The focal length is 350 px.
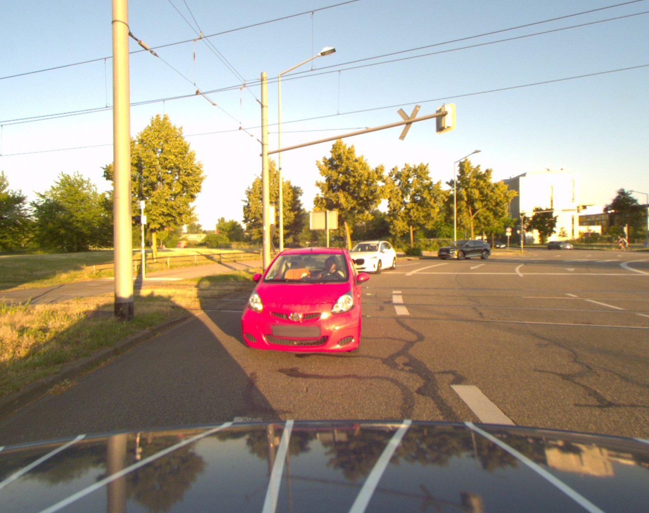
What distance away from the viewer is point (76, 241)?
39.7 meters

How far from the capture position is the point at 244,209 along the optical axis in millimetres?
33338

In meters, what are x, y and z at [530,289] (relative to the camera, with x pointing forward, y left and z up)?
(11.62, -6.34, -1.01)

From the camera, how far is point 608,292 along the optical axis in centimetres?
1093

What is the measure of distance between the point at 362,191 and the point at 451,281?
12.6 m

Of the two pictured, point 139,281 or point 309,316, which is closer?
point 309,316

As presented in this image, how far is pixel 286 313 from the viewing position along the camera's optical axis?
4618 mm

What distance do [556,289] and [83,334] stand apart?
506 inches

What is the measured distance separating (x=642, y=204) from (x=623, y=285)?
75166 mm

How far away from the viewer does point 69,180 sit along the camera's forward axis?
39428 millimetres

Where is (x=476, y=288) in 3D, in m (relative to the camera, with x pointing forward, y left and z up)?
(12.09, -4.92, -1.04)

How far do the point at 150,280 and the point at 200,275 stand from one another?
2729mm

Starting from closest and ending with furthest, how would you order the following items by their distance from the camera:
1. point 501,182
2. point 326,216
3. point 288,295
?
point 288,295 < point 326,216 < point 501,182

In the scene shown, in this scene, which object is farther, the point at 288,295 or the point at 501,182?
the point at 501,182

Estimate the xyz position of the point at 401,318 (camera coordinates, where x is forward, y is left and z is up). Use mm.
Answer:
(7534, -1560, -1296)

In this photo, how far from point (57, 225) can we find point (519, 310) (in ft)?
146

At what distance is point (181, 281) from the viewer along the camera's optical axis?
49.4ft

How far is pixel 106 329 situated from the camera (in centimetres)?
597

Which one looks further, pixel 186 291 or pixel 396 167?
pixel 396 167

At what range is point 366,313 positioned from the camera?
26.6 ft

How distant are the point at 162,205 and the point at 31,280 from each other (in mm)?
7513

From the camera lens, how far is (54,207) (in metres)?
36.7

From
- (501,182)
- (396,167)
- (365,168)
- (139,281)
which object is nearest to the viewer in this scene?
(139,281)
